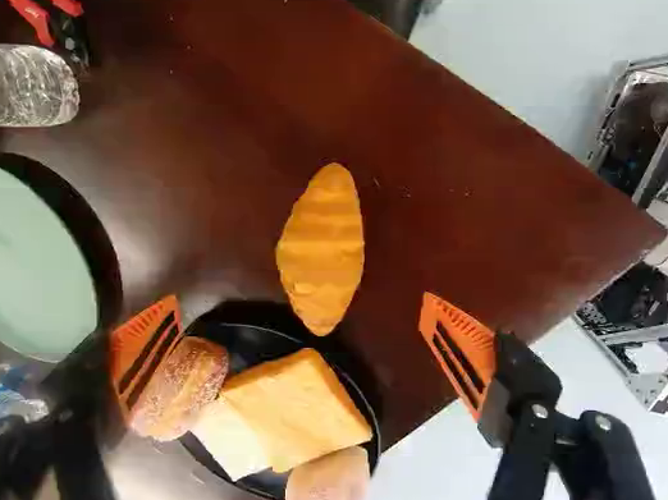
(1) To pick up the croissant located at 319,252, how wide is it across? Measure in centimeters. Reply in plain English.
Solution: The true width of the croissant located at 319,252 is 6.5 cm.
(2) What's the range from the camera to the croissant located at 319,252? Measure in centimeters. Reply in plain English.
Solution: Looking through the camera, the croissant located at 319,252 is about 21.7 cm away.
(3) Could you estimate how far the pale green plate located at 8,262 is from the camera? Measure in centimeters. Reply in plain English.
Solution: In camera coordinates, the pale green plate located at 8,262 has a depth of 36.3 cm.
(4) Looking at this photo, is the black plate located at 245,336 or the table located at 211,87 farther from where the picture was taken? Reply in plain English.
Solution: Between the black plate located at 245,336 and the table located at 211,87, the object deeper in the scene is the black plate.
